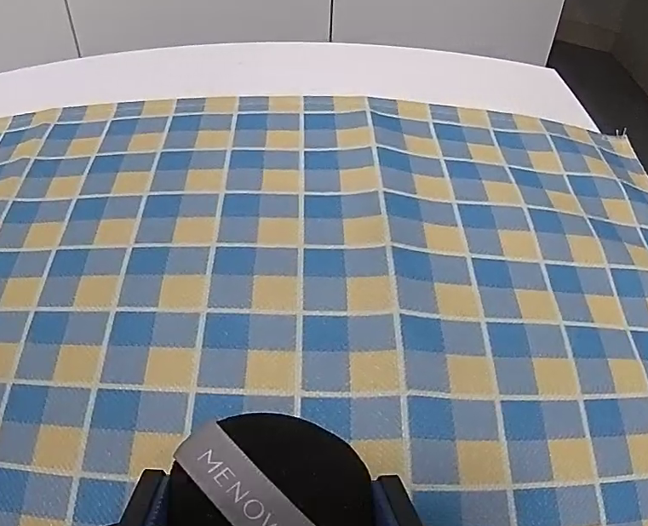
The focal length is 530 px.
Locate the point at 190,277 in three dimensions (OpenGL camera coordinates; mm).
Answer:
(-41, -4, -158)

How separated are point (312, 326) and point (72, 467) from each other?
0.252ft

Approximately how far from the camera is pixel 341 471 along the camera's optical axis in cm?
10.9

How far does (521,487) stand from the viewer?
0.119 meters

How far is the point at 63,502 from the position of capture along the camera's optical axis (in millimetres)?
110

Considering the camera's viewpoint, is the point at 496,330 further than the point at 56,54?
No

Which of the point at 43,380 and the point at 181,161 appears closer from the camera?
the point at 43,380

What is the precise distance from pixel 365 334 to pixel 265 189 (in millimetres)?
66

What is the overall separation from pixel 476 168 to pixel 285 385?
0.115m

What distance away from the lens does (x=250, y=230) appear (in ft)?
0.559

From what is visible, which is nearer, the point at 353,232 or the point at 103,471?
the point at 103,471

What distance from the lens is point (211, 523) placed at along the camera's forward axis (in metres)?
0.101

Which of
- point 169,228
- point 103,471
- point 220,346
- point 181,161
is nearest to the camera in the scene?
point 103,471

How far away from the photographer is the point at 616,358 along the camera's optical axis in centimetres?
14.4

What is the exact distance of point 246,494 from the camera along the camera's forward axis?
104 millimetres

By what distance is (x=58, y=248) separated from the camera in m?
0.161

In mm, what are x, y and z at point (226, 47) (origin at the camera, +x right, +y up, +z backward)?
(-47, 113, -252)

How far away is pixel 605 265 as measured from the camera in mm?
168

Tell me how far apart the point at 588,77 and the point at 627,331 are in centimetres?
145.3

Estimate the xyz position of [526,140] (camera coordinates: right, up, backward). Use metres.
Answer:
(0.087, 0.055, -0.211)

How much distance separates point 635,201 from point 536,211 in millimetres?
55

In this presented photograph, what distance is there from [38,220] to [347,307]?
0.113 meters

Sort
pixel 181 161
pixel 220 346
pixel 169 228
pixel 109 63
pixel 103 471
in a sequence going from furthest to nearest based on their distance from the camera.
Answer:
pixel 109 63
pixel 181 161
pixel 169 228
pixel 220 346
pixel 103 471
